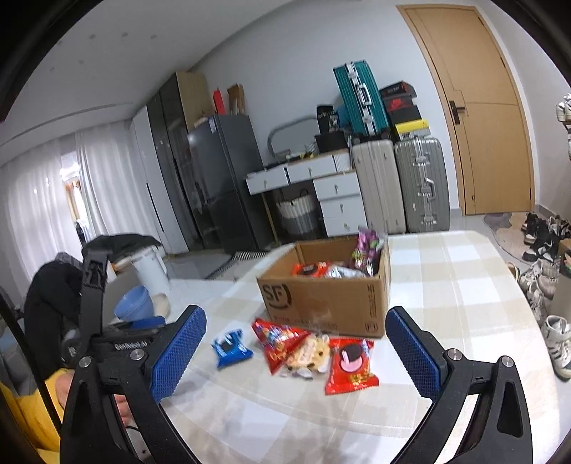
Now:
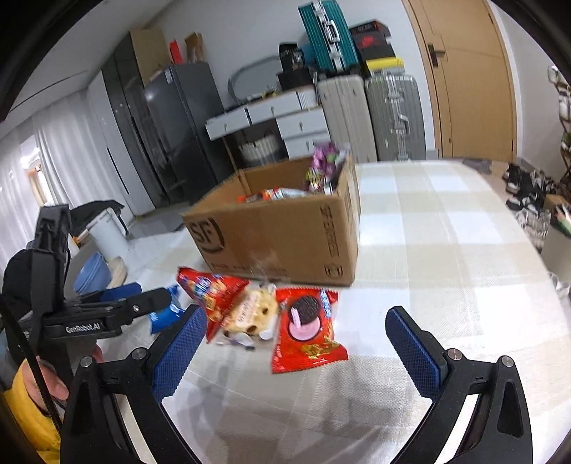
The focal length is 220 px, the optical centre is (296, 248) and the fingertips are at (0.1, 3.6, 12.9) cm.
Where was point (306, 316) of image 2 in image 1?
[353, 356]
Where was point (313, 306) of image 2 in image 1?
[358, 349]
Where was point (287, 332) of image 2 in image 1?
[339, 366]
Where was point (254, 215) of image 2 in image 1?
[318, 286]
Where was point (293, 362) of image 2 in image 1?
[341, 387]
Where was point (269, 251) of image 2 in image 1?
[326, 311]
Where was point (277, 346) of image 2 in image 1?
[331, 375]
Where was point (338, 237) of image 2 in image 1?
[377, 305]
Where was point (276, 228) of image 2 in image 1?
[334, 296]
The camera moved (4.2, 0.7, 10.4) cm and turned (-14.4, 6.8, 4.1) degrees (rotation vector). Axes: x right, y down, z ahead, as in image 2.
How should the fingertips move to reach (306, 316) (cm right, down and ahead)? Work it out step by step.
Same point in image 1: (353, 356)
Lens distortion: too large to triangulate
Depth ≈ 20.3 cm
Right of the camera ≈ 1.0 cm
Down from the camera ≈ 6.5 cm
From the fingertips = (right, down, depth) - fingertips = (1.0, 6.5, 20.3) - (0.1, 3.6, 12.9) = (0.9, 2.9, 7.4) cm
Between the fingers? no
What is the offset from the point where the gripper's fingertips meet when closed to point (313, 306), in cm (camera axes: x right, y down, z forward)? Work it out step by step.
Same point in image 1: (358, 349)
Lens distortion: too large to triangulate
Depth ≈ 20.9 cm
Right of the camera ≈ 1.7 cm
Down from the camera ≈ 5.7 cm
From the fingertips = (right, down, depth) - fingertips = (1.7, 5.7, 20.9) - (0.1, 3.6, 12.9) = (1.6, 2.1, 8.0) cm
Between the fingers? no
